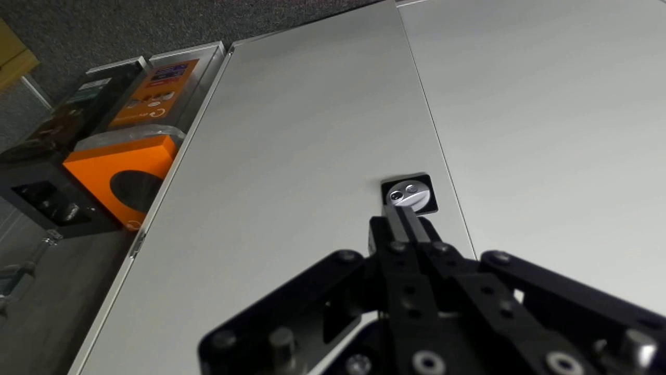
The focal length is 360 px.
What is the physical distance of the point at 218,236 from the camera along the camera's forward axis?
2.233 feet

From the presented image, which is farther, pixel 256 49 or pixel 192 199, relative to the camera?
pixel 256 49

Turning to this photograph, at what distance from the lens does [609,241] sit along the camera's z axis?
0.504 meters

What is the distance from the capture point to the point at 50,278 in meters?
1.130

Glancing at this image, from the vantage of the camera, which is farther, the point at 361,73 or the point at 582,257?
the point at 361,73

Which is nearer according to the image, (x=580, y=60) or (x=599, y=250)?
(x=599, y=250)

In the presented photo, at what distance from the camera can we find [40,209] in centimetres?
116.0

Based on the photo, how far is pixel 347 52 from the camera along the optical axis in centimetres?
110.1

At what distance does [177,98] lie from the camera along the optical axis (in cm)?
114.8

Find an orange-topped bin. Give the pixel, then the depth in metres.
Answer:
(125,156), 0.981 metres

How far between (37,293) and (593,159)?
1477mm

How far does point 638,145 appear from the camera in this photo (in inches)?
23.74

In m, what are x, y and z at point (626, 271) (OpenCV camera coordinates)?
(0.395, 0.112, 0.471)

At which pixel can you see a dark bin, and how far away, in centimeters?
[77, 208], 116.5 centimeters

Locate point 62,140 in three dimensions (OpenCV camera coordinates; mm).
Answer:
(-793, -138, 1065)

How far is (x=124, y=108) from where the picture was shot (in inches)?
46.74

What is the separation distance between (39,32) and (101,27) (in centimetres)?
25.8

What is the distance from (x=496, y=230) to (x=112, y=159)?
975 millimetres

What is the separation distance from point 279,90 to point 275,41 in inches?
15.51
